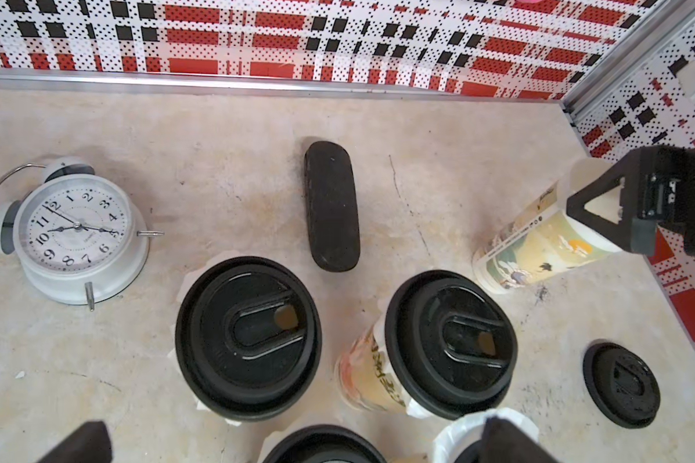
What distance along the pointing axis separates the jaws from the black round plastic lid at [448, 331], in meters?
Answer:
0.13
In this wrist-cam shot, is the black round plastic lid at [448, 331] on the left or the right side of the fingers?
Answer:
right
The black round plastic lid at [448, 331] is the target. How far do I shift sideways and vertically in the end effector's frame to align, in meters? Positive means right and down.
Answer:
0.10, 0.08
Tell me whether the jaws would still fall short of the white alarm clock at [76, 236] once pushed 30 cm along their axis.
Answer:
no
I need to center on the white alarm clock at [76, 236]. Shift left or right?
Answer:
left
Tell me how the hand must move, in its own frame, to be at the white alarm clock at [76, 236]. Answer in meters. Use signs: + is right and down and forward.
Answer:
-0.20, 0.09, 0.26
